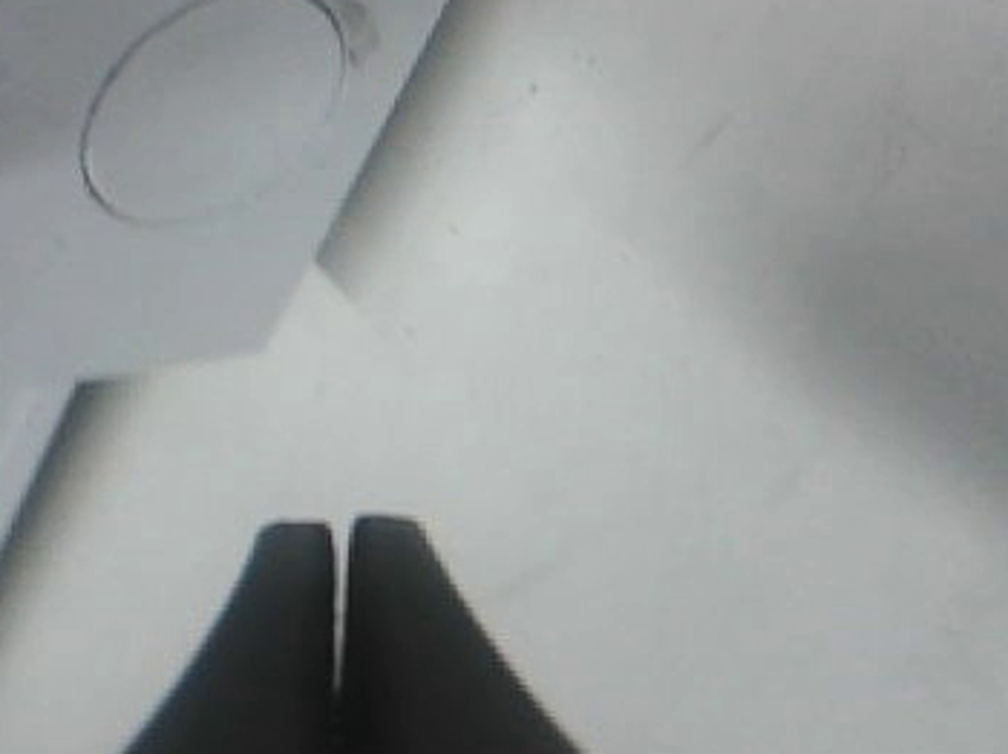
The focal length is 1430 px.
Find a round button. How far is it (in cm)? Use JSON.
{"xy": [220, 99], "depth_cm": 16.7}
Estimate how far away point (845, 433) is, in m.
0.160
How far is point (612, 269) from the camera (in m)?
0.183
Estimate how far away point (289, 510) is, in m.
0.235
